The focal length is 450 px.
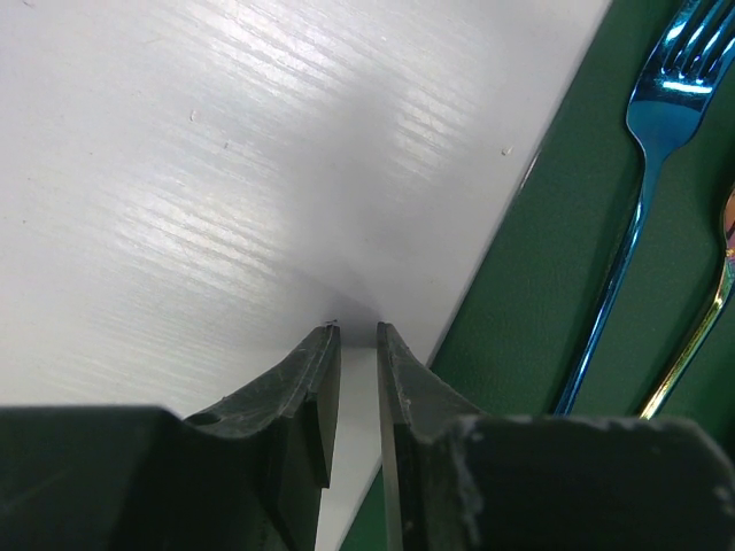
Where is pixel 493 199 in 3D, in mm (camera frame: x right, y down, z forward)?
(37, -25, 137)

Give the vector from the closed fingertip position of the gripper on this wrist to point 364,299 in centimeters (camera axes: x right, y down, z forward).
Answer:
(0.2, -1.0, -0.3)

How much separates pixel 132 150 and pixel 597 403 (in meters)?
0.176

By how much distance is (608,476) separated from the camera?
31 millimetres

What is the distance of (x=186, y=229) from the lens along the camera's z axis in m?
0.136

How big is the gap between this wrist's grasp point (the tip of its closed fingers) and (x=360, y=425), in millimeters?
38

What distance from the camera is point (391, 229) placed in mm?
139

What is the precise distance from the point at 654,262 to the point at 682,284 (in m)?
0.014

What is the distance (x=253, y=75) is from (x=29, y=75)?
60 mm

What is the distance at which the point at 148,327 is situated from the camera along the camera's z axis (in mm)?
146

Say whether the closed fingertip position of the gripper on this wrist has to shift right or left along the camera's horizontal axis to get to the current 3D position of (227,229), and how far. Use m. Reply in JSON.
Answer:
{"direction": "left", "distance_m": 0.039}

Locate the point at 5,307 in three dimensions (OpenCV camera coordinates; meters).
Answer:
(-0.117, 0.009, 0.141)

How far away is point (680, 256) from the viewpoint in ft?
0.479

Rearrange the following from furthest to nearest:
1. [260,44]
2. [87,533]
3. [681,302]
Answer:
[681,302], [260,44], [87,533]

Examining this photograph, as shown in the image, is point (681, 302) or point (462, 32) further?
point (681, 302)

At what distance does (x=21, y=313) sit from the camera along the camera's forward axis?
0.466 feet

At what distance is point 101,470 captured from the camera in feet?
0.101

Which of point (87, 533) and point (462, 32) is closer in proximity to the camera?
point (87, 533)

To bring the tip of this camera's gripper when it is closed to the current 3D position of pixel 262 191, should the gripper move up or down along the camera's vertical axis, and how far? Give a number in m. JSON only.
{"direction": "up", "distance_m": 0.043}

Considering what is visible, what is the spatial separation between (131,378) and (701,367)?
20.1 cm

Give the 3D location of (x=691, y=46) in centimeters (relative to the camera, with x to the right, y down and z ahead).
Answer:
(8.8, -6.4, 12.2)

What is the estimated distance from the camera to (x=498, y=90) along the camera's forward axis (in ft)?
0.417

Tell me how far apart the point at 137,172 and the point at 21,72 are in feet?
0.123

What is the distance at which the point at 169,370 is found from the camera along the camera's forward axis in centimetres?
15.1

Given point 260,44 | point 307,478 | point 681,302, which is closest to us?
point 307,478

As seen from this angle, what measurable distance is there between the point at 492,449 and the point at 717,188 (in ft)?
0.500
